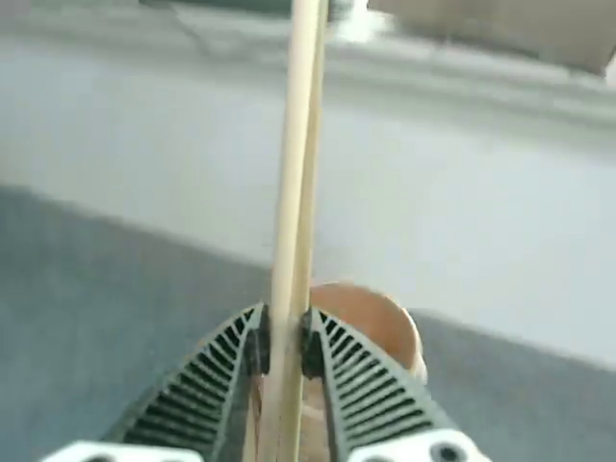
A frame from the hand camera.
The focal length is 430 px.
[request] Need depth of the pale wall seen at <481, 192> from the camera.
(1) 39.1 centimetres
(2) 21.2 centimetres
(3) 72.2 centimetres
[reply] (1) 39.1 centimetres
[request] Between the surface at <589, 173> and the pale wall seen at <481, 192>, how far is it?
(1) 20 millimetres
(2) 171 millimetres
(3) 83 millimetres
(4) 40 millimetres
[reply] (3) 83 millimetres
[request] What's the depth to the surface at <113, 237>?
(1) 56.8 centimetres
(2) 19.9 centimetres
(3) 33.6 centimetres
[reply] (1) 56.8 centimetres
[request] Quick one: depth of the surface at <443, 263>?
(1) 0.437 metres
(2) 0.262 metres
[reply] (1) 0.437 metres
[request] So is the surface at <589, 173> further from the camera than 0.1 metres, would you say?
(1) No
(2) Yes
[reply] (2) Yes
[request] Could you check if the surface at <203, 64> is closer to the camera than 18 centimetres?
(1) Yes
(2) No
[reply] (2) No
